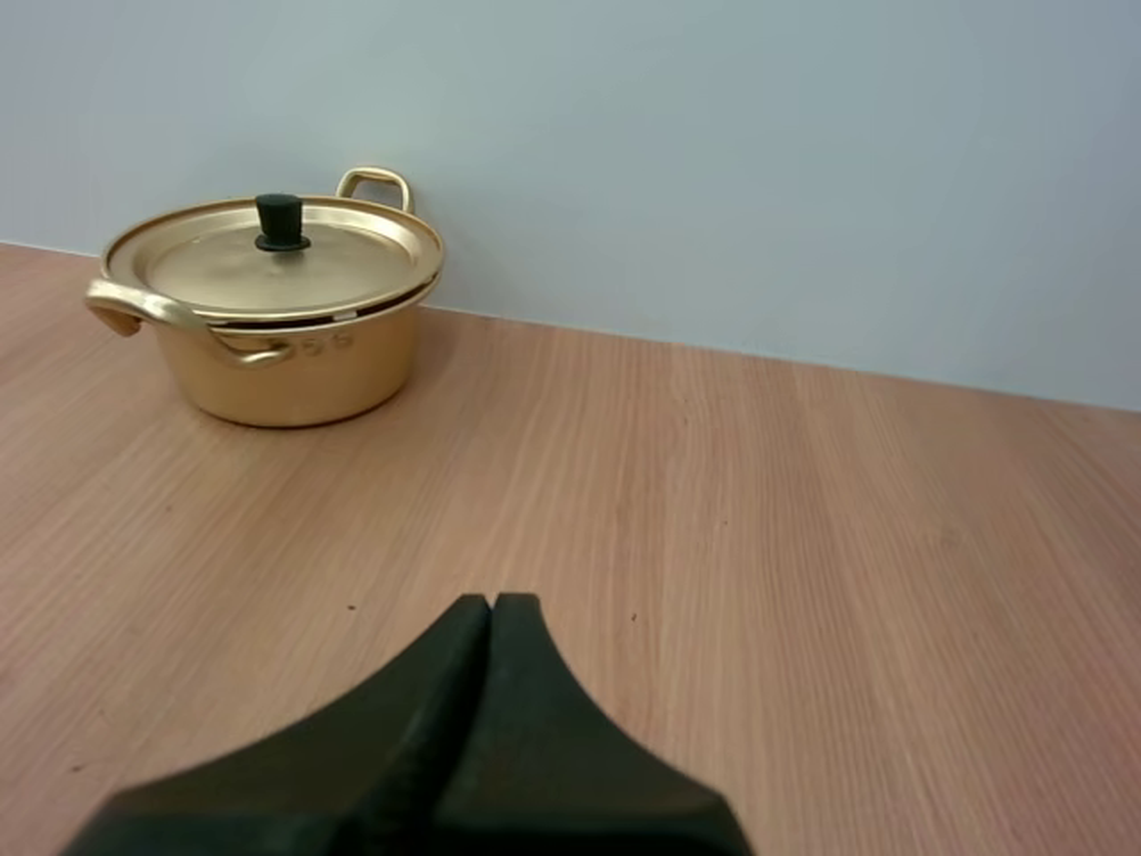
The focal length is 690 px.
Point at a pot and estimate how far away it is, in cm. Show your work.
Position in the image: (277, 346)
Edge pixels: (156, 339), (441, 273)
Size in the image = sqrt((441 - 156)**2 + (339 - 273)**2) = 293 px
True size ~ 13.9 cm
Distance from the camera = focal length * true size / size in the image = 690 * 13.9 / 293 = 32.7 cm
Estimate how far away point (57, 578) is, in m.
0.268
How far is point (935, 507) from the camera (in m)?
0.362
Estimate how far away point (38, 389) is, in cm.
37.0
